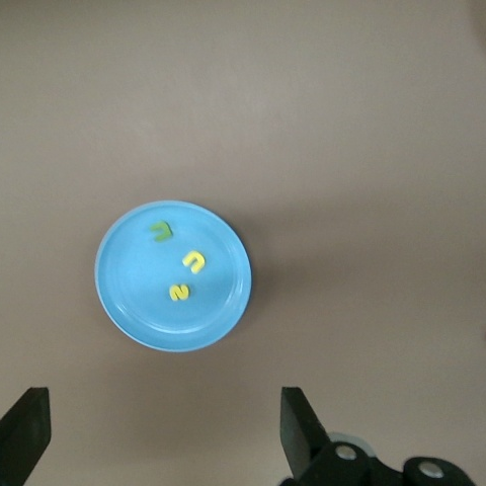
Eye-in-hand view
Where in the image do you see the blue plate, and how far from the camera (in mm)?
129,295, 520 millimeters
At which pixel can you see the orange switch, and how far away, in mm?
not visible
